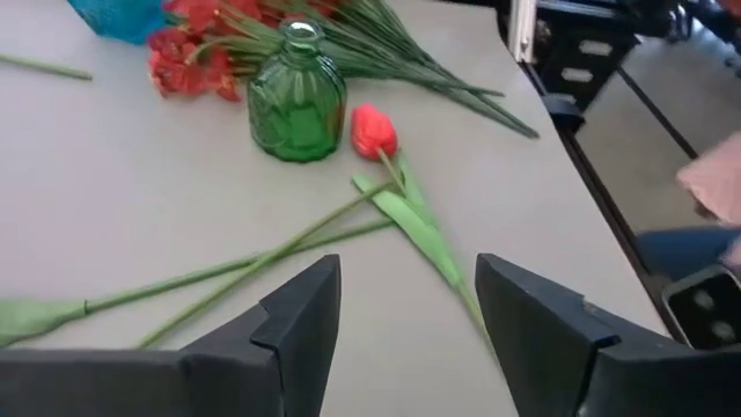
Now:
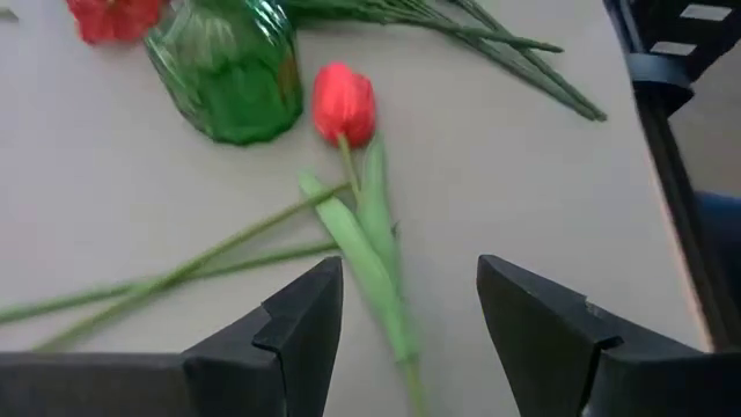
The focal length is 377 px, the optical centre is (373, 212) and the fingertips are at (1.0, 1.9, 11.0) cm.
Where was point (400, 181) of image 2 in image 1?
[423, 179]
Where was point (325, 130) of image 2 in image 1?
[368, 147]
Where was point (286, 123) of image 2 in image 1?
[333, 146]
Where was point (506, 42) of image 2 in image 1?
[466, 90]
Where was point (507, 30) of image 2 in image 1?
[465, 82]
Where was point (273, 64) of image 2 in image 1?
[333, 103]
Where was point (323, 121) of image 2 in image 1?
[366, 141]
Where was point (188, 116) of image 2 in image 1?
[260, 142]
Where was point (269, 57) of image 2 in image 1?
[331, 97]
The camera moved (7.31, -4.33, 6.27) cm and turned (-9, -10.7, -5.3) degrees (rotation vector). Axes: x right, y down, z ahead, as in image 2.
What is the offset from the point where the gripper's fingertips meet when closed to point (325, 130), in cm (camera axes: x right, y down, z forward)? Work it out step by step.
Same point in image 1: (368, 147)
Lens distortion: small
Without the rotation = (368, 147) rotated by (9, 10.7, 5.3) degrees = (450, 85)
Disparity in x = 450 − 325 = 125 px
Pixels from centre = 450 − 373 = 77 px
Depth = (focal length × move right − pixels from centre × move ahead) ÷ disparity = (377 × 7.31 − 77 × 6.27) ÷ 125 = (2755.87 − 482.79) ÷ 125 = 2273.08 ÷ 125 = 18.2 cm
Right of the camera = (x − centre x) × depth ÷ focal length = (325 − 373) × 18.2 ÷ 377 = -2.3 cm
Down from the camera = (y − centre y) × depth ÷ focal length = (130 − 212) × 18.2 ÷ 377 = -4.0 cm
Offset = (right, down, depth) − fingertips = (-2.3, -4.0, 18.2) − (1.0, 1.9, 11.0) = (-3.3, -5.9, 7.2) cm
Would closing now pinch that exact spot? no
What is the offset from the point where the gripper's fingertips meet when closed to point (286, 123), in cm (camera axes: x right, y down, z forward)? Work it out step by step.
Same point in image 1: (333, 146)
Lens distortion: small
Without the rotation = (333, 146) rotated by (9, 10.7, 5.3) degrees = (413, 82)
Disparity in x = 413 − 286 = 127 px
Pixels from centre = 413 − 373 = 40 px
Depth = (focal length × move right − pixels from centre × move ahead) ÷ disparity = (377 × 7.31 − 40 × 6.27) ÷ 127 = (2755.87 − 250.8) ÷ 127 = 2505.07 ÷ 127 = 19.7 cm
Right of the camera = (x − centre x) × depth ÷ focal length = (286 − 373) × 19.7 ÷ 377 = -4.5 cm
Down from the camera = (y − centre y) × depth ÷ focal length = (123 − 212) × 19.7 ÷ 377 = -4.7 cm
Offset = (right, down, depth) − fingertips = (-4.5, -4.7, 19.7) − (1.0, 1.9, 11.0) = (-5.5, -6.6, 8.7) cm
Would closing now pinch that exact spot? no
